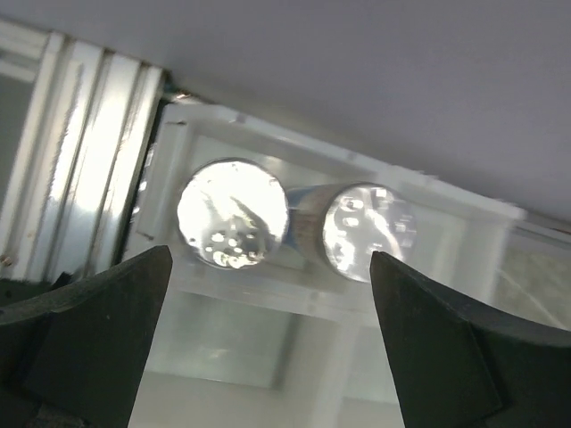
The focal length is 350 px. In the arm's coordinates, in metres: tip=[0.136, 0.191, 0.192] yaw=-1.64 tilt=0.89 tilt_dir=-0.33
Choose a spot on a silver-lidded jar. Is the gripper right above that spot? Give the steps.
Silver-lidded jar: at (233, 204)
Spot straight below the gripper: (253, 248)
Gap right in the picture ≈ -0.011 m
Gap up in the picture ≈ 0.022 m
Picture right, in the arm's axes = (cos(yaw), sin(yaw)) = (cos(-1.64), sin(-1.64)) = (-0.069, -0.998)
Picture up, in the arm's axes = (-sin(yaw), cos(yaw)) = (0.998, -0.069)
Move = gap right × picture right + gap up × picture up = -0.011 × (-0.069, -0.998) + 0.022 × (0.998, -0.069) = (0.023, 0.009) m
Goal = tip + move = (0.136, 0.191) + (0.023, 0.009) = (0.159, 0.200) m
Distance to move = √(0.023² + 0.009²) = 0.025 m
Lined up (within 0.02 m)? 0.025 ≥ 0.02, so no
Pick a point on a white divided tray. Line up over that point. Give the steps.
White divided tray: at (282, 330)
Spot straight below the gripper: (253, 248)
Gap right in the picture ≈ 0.061 m
Gap up in the picture ≈ -0.102 m
Picture right, in the arm's axes = (cos(yaw), sin(yaw)) = (cos(-1.64), sin(-1.64)) = (-0.069, -0.998)
Picture up, in the arm's axes = (-sin(yaw), cos(yaw)) = (0.998, -0.069)
Move = gap right × picture right + gap up × picture up = 0.061 × (-0.069, -0.998) + (-0.102) × (0.998, -0.069) = (-0.106, -0.054) m
Goal = tip + move = (0.136, 0.191) + (-0.106, -0.054) = (0.030, 0.137) m
Distance to move = √((-0.106)² + (-0.054)²) = 0.119 m
Lined up before moving (within 0.02 m)? 0.119 ≥ 0.02, so no
